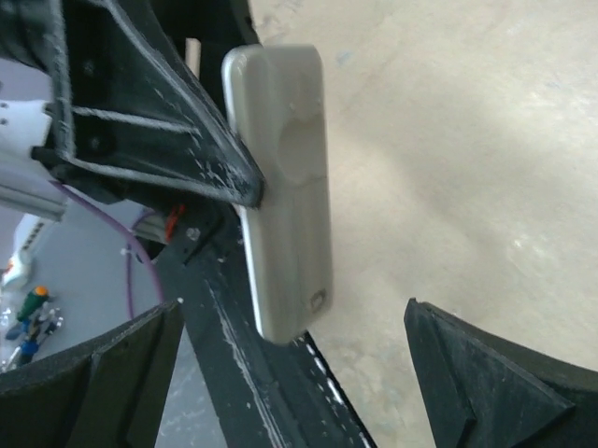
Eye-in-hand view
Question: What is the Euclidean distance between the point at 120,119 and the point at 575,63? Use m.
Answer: 0.262

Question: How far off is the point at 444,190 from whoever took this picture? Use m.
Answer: 0.278

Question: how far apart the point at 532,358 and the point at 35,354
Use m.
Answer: 0.716

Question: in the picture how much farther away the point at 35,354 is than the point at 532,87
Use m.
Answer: 0.353

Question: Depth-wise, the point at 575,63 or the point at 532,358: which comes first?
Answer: point at 532,358

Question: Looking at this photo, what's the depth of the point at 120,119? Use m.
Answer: 0.157

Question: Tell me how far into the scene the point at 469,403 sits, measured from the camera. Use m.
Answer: 0.094

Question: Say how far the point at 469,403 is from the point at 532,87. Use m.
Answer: 0.237

